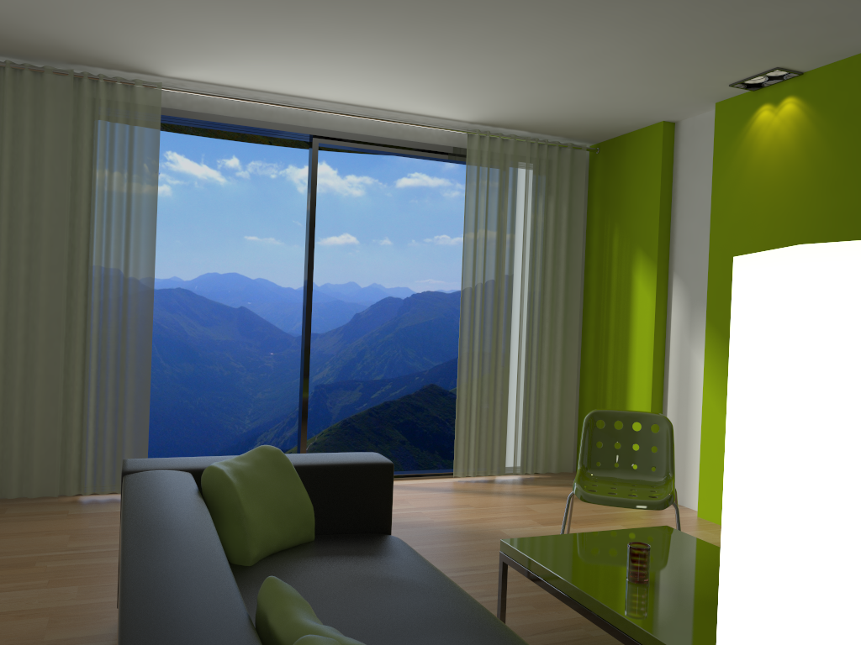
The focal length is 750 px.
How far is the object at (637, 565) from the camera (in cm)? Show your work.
Edges: (638, 541), (637, 583)
True size: about 14.1 cm
Size in the image = sqrt((638 - 637)^2 + (583 - 541)^2) = 42 px
Depth = focal length * true size / size in the image = 750 * 14.1 / 42 = 251.8 cm
